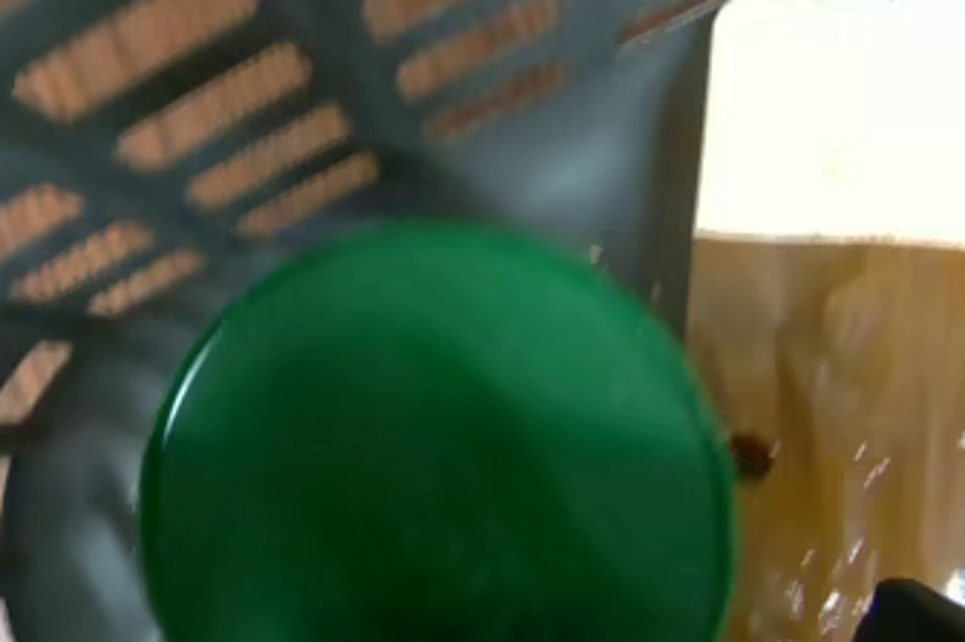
Increasing the gripper's distance from the brown label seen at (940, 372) requires a lateral move to the left.
The brown label is placed, relative to the green lid, to the right in this shot.
